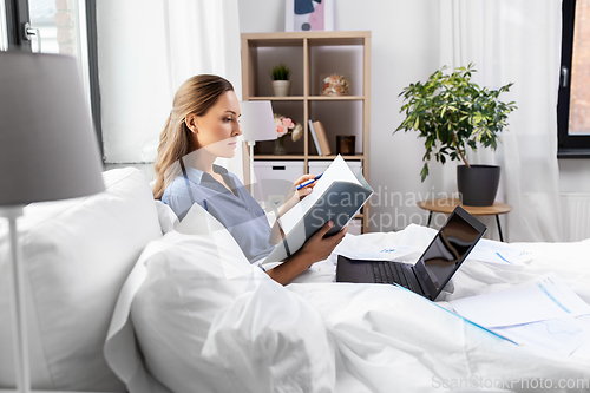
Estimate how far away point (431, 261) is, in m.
1.23
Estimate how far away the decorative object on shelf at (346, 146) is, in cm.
289.1
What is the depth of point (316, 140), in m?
2.85
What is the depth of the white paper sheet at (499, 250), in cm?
141.4
